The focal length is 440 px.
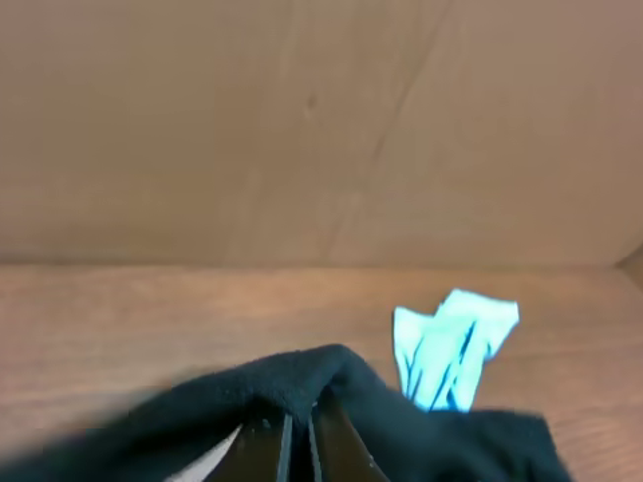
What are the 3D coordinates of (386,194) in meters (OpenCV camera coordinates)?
(0.080, -0.058, 0.551)

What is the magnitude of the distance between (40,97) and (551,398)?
679 millimetres

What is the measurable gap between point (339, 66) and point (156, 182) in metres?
0.215

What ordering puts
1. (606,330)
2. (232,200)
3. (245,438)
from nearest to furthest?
(245,438) → (232,200) → (606,330)

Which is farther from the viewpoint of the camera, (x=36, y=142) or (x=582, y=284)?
(x=582, y=284)

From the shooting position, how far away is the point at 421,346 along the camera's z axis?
1.907ft

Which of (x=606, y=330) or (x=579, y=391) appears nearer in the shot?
(x=579, y=391)

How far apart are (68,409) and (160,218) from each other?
208 mm

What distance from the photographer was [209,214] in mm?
493

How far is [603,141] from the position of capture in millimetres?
589

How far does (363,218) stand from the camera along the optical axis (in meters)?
0.575

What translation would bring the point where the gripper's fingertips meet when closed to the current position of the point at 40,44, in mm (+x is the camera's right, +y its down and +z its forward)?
(-206, -182, 221)

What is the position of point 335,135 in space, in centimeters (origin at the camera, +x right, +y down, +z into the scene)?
(1.4, -11.0, 45.8)

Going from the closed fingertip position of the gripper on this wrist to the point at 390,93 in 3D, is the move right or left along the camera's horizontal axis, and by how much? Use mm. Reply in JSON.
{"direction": "right", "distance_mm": 73}

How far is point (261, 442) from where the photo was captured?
63 mm

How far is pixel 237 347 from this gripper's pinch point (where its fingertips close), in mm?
415

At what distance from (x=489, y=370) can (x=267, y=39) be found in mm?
494

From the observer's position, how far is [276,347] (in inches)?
19.99

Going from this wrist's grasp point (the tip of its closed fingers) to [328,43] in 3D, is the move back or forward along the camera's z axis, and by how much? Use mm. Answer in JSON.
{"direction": "forward", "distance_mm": 283}

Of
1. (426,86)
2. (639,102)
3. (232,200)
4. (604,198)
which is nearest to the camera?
(426,86)

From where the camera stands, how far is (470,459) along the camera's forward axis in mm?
470

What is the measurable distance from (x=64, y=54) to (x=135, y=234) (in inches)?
8.39

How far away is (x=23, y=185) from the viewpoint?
1.318ft

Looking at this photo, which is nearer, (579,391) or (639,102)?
(639,102)

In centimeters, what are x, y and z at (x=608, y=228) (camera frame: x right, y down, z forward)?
(49.7, -2.2, 77.2)

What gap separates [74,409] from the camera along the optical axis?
387 millimetres

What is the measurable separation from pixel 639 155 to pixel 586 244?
0.203 metres
